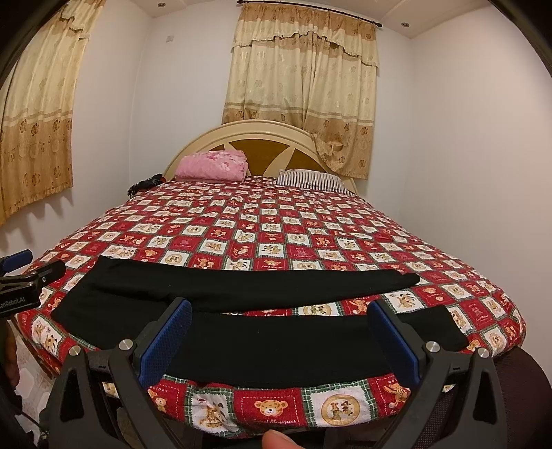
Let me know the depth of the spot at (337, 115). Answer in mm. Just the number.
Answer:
1754
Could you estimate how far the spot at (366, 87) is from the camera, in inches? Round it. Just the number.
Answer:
63
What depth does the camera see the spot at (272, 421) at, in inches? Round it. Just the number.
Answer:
7
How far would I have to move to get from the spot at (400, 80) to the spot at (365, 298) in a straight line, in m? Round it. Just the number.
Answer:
2.46
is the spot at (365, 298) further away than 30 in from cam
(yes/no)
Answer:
No
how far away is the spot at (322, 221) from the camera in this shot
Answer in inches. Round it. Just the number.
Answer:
36
